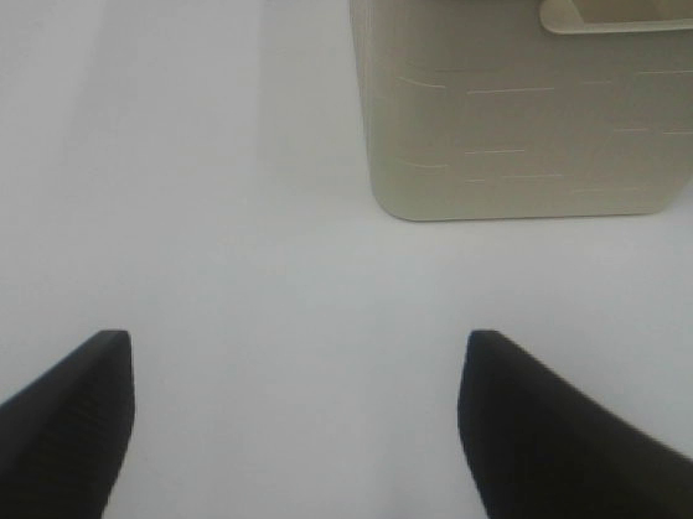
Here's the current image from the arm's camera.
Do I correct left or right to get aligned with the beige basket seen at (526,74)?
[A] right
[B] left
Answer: A
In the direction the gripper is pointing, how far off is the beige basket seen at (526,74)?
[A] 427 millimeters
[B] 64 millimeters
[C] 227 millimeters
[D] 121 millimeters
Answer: C
